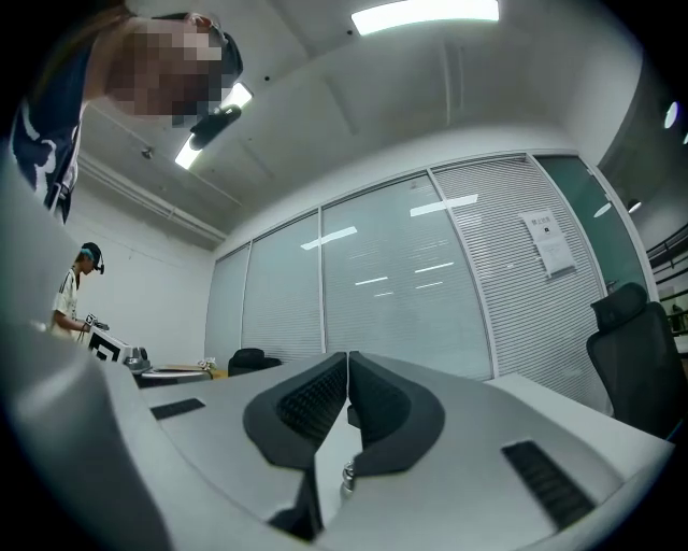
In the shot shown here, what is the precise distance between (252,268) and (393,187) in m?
1.80

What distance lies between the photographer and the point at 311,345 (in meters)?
1.20

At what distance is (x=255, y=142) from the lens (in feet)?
5.95

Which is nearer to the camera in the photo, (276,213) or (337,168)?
(337,168)

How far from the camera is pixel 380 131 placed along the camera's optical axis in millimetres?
1692

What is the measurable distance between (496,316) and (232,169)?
367.6 centimetres

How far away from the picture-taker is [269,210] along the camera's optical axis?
6.709 feet

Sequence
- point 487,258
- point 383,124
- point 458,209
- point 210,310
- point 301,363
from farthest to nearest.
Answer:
point 210,310, point 383,124, point 458,209, point 487,258, point 301,363

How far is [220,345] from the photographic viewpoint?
168.4 cm

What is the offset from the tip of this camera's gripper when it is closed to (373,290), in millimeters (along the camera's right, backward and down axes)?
(185, -1023, 58)

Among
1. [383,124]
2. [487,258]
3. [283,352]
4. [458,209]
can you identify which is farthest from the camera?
[383,124]

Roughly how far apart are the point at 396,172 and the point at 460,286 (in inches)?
46.44

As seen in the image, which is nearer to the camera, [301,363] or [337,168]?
[301,363]

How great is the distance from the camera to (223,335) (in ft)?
5.64

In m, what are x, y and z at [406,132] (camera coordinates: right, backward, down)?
(0.698, -1.513, -1.681)

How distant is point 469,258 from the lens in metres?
0.90

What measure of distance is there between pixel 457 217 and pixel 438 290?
56.4 centimetres

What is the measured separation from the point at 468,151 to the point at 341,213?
1414mm

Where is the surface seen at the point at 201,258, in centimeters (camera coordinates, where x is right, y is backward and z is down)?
(-251.5, -223.1, -26.4)

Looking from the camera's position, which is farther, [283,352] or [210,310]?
[210,310]

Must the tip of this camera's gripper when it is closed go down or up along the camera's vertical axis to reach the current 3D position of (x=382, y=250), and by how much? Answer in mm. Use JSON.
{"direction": "up", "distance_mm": 233}

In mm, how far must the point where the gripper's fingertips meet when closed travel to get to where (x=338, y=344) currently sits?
1109

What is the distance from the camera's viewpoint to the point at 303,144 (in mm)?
1965

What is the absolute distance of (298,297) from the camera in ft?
4.56

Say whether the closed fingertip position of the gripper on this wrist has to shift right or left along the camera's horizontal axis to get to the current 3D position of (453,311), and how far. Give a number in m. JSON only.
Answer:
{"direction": "right", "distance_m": 0.644}

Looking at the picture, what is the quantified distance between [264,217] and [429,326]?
2.27 metres

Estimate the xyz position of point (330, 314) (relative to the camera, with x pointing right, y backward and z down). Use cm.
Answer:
(-13.4, -121.0, 30.8)
